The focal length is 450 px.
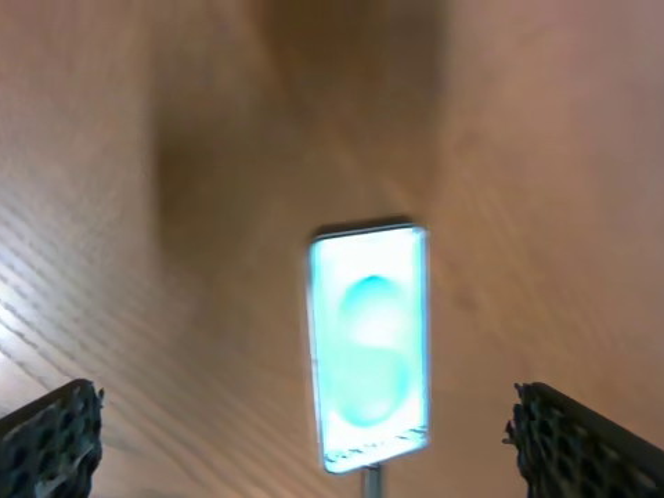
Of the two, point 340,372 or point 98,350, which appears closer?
point 98,350

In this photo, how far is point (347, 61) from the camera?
0.24 metres

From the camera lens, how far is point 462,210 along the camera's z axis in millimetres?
288

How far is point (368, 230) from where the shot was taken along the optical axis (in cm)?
25.6

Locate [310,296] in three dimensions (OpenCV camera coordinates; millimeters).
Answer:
(-12, 26, 250)

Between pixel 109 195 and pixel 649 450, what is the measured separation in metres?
0.20

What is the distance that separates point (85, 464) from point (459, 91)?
0.861 ft

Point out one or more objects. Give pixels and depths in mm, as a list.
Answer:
- phone (370, 345): 265 mm

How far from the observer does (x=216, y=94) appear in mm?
212

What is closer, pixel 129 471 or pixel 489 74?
pixel 129 471

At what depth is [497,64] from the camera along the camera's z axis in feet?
0.93

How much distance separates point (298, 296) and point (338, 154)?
0.265 feet

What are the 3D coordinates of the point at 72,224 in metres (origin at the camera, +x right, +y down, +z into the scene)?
(-0.116, -0.011, 0.194)

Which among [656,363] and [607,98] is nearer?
[607,98]

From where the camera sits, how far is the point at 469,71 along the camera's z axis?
10.78 inches

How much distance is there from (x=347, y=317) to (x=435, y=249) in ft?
0.24

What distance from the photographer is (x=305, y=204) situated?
24.1 centimetres

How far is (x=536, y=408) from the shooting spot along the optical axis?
0.299 feet
